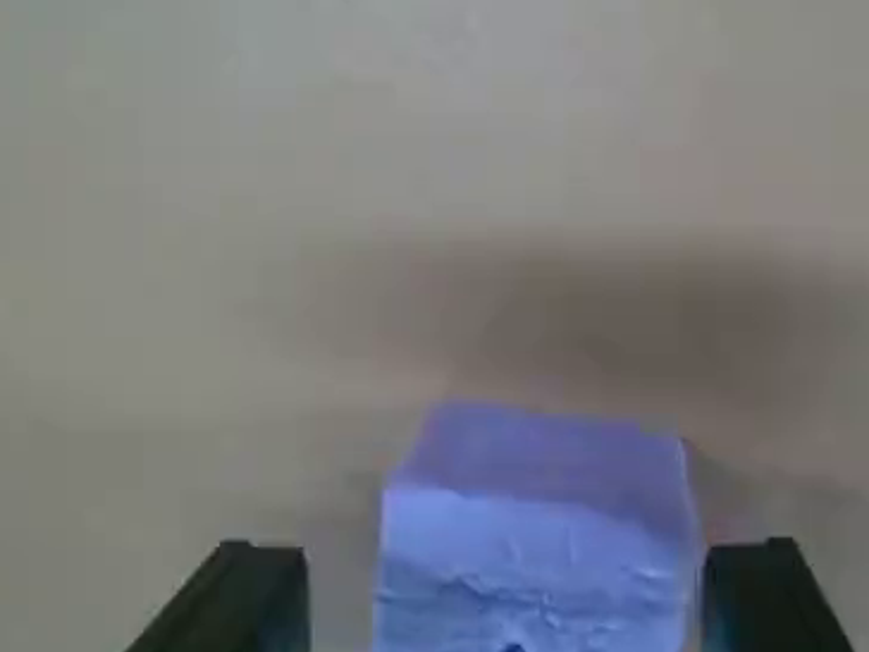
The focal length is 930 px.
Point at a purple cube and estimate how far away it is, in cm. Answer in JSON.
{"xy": [528, 643], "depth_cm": 17.0}
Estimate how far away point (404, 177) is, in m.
0.22
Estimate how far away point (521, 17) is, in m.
0.21
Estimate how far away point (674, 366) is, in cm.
22.3
